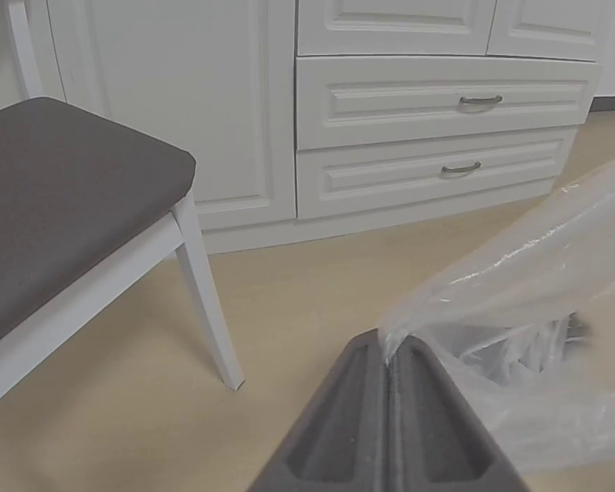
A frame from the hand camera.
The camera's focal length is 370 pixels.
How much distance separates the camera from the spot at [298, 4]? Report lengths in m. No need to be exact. 0.51 metres
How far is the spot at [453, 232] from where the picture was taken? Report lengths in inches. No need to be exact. 36 inches
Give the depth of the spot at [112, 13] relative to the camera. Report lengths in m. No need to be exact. 0.47 metres
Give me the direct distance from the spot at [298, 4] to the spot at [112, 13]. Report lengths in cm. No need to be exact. 30 centimetres
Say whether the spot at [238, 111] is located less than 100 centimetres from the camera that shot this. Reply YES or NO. YES
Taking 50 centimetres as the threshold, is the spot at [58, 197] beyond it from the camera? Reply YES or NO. NO
